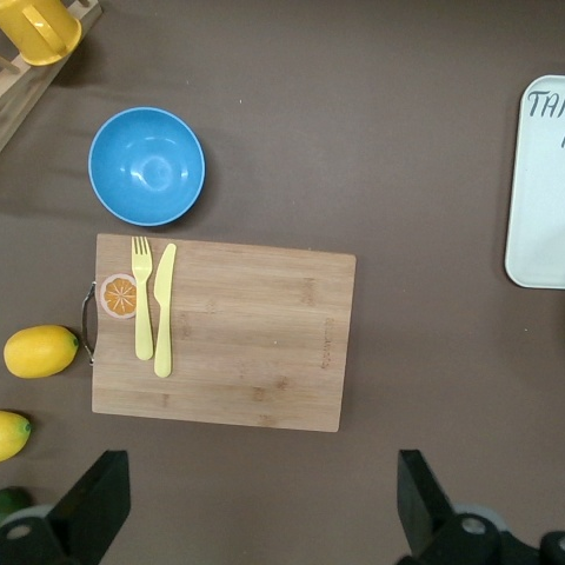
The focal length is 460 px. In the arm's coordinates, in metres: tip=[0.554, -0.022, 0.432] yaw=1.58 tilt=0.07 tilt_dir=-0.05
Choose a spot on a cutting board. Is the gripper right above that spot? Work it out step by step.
Cutting board: pixel (259, 312)
Spot straight below the gripper: (286, 285)
Gap right in the image ≈ -0.036 m
Gap up in the image ≈ -0.035 m
Image right, in the arm's axes = (cos(yaw), sin(yaw)) = (cos(1.58), sin(1.58)) = (-0.009, 1.000)
Image up, in the arm's axes = (-sin(yaw), cos(yaw)) = (-1.000, -0.009)
Move = gap right × image right + gap up × image up = -0.036 × (-0.009, 1.000) + (-0.035) × (-1.000, -0.009) = (0.035, -0.036) m
Target = tip + move = (0.554, -0.022) + (0.035, -0.036) = (0.589, -0.058) m
Length of the move = √(0.035² + (-0.036)²) = 0.050 m
Lined up (within 0.02 m)? 0.050 ≥ 0.02, so no
